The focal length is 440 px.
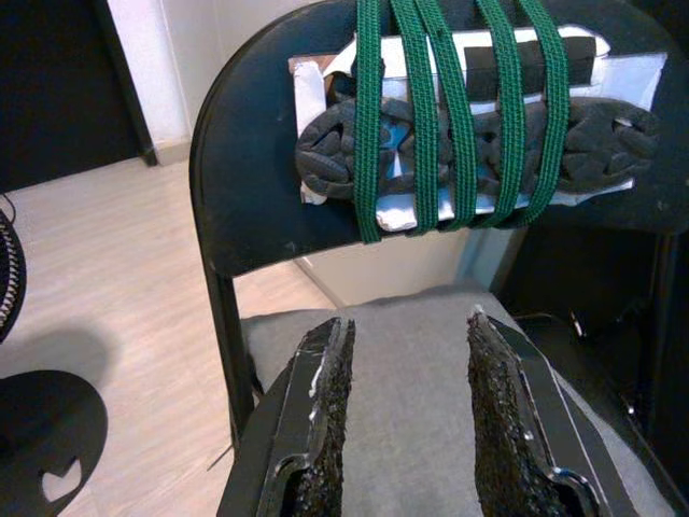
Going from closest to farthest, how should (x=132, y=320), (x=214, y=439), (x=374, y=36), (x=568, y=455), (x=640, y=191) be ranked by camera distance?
(x=568, y=455) < (x=374, y=36) < (x=640, y=191) < (x=214, y=439) < (x=132, y=320)

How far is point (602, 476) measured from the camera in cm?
6.4

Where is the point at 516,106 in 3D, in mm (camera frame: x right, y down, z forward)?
(112, -102, 298)

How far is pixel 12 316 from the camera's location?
0.609 metres

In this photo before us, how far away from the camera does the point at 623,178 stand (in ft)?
1.045

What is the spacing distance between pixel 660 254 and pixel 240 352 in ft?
1.297

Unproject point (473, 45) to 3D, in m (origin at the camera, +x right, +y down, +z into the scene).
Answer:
(0.082, -0.141, 0.293)

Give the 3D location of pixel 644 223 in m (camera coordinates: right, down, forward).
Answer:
(0.253, -0.029, 0.378)

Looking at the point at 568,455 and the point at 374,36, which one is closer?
the point at 568,455

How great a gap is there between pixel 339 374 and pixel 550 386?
41 mm

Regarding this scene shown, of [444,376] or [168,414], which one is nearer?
[444,376]

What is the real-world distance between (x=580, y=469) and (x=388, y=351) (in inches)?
12.90

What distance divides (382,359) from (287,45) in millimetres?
256

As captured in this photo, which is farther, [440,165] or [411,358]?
[411,358]

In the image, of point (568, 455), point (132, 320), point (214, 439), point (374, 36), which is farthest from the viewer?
point (132, 320)

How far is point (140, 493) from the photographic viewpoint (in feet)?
2.553

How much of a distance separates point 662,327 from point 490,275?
0.863 feet

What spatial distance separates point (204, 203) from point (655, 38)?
0.341m

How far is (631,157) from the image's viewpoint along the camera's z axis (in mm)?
310

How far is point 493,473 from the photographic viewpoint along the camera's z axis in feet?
0.265

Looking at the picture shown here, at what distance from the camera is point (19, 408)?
858 mm

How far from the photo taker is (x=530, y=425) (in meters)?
0.073

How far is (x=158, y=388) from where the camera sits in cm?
92.1
